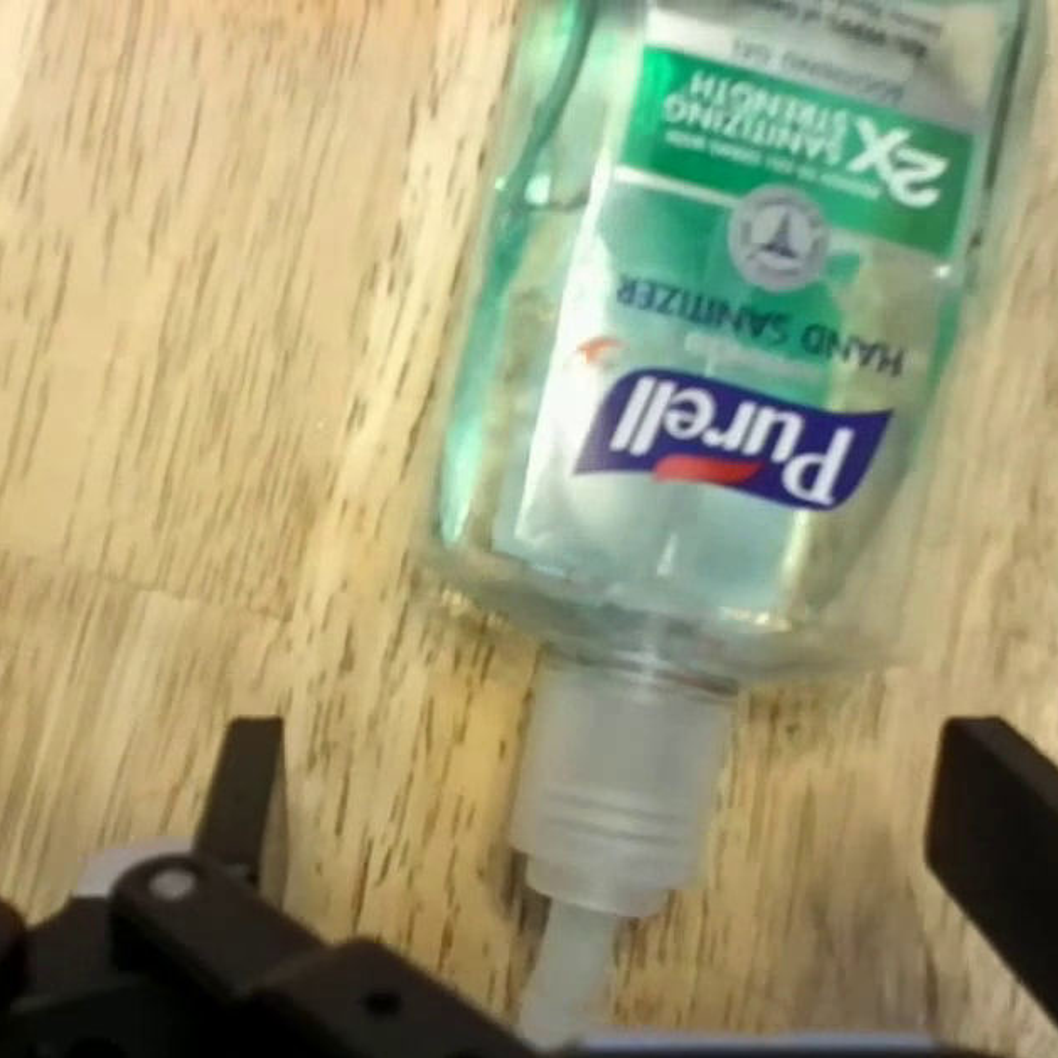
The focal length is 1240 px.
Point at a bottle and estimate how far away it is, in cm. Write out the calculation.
Position in the image: (730, 336)
Edges: (440, 457), (904, 543)
Size in the image = √((904 − 440)² + (543 − 457)²) = 472 px
Real size ≈ 6.2 cm
Depth = focal length × real size ÷ size in the image = 1240 × 6.2 ÷ 472 = 16.3 cm
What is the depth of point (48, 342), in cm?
18.4
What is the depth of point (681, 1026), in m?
0.20
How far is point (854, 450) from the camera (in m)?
0.15
